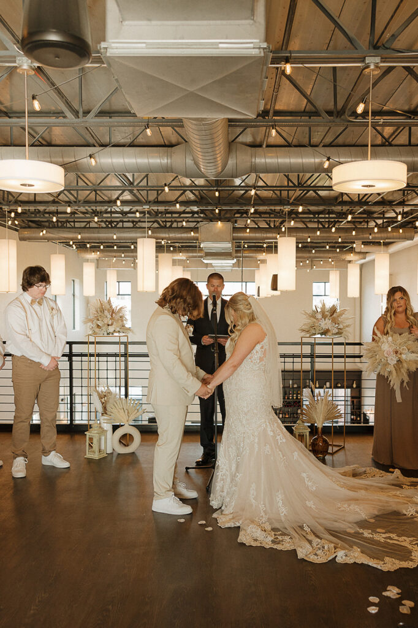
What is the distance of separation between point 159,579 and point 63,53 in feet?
10.0

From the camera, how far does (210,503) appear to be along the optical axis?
4.23m

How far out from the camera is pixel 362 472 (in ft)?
16.4

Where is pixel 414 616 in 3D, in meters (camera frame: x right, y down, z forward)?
(1.06, 1.57, 2.65)

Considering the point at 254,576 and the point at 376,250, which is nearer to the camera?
the point at 254,576

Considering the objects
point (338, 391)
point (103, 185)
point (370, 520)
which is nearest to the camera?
point (370, 520)

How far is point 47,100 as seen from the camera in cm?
719

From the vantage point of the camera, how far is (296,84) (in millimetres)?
5953

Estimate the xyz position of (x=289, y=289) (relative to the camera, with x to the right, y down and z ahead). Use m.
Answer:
(1.55, -0.47, 9.85)

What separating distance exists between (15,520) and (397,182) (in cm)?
394

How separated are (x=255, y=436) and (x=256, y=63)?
8.62ft

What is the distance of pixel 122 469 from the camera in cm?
534

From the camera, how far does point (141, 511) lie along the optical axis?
4.16m

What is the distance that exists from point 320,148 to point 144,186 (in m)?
4.20

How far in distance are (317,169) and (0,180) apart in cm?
509

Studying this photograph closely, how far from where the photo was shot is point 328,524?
142 inches

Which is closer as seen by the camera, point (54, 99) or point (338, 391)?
point (54, 99)

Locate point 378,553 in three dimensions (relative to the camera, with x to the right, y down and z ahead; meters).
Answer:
(1.08, 1.53, 3.26)

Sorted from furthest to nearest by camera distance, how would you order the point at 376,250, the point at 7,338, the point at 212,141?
1. the point at 376,250
2. the point at 212,141
3. the point at 7,338

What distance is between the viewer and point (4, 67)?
20.1ft

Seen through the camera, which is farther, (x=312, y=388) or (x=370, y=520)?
(x=312, y=388)

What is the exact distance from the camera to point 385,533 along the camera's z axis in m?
3.52

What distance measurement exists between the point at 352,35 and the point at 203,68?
234cm
